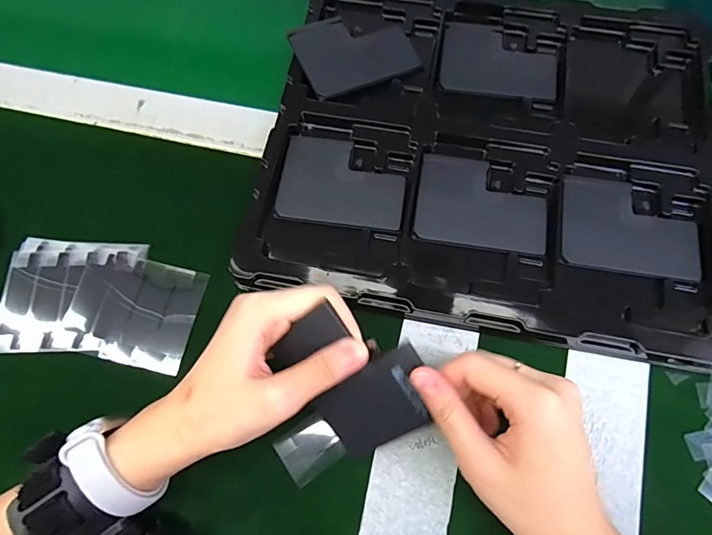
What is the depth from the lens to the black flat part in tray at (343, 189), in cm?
32.6
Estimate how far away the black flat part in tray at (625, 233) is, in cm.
30.5
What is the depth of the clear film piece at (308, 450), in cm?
28.2
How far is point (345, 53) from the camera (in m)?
0.351
